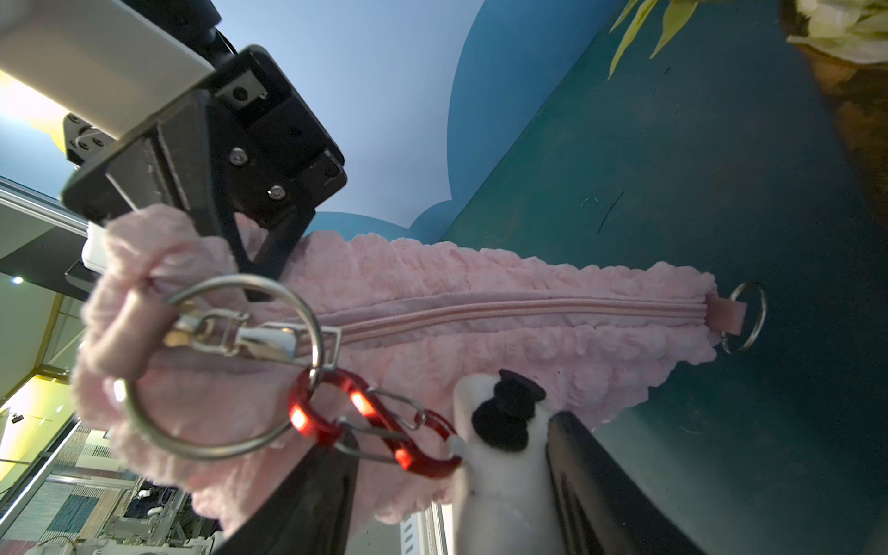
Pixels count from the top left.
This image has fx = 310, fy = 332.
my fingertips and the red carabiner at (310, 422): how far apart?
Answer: About 0.041 meters
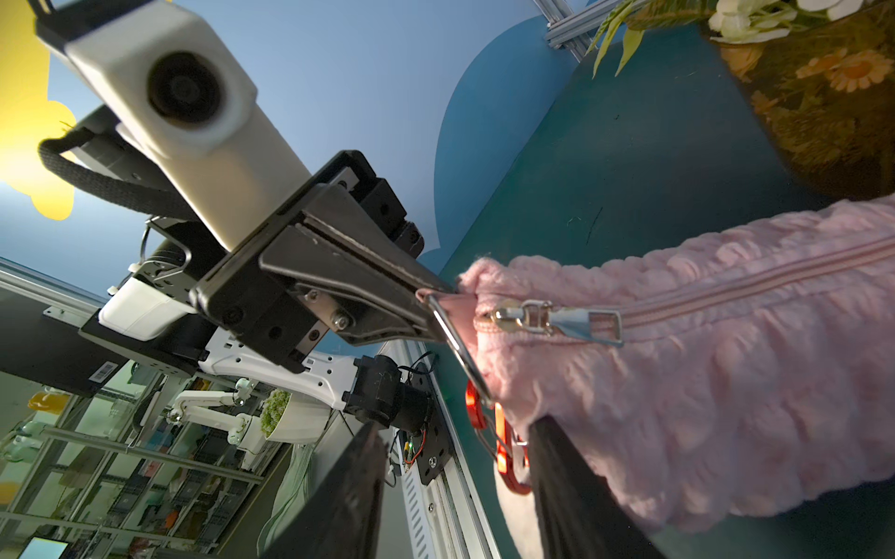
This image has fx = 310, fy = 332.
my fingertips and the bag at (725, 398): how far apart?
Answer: About 0.096 meters
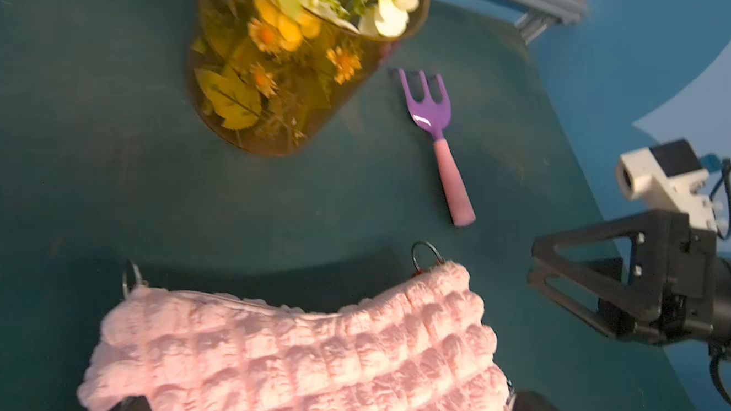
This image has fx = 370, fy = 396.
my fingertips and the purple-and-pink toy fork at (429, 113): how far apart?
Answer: About 0.412 meters
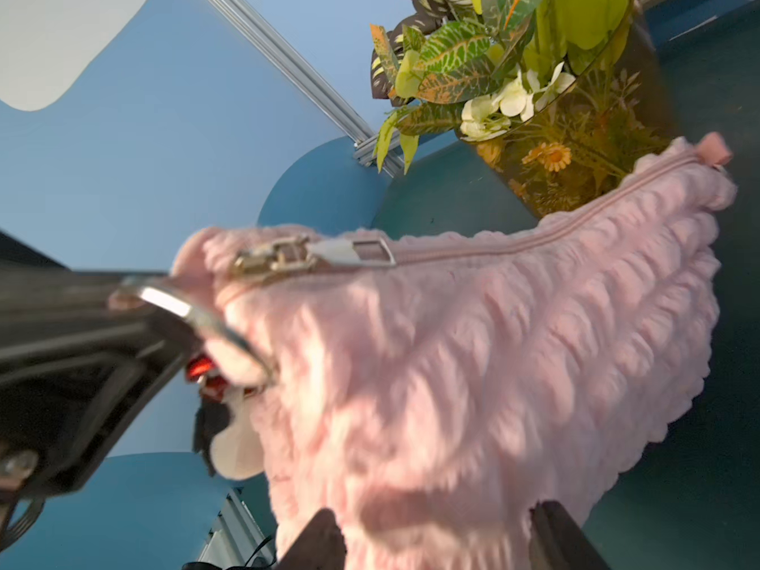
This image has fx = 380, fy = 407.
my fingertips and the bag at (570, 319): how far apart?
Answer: About 0.094 meters
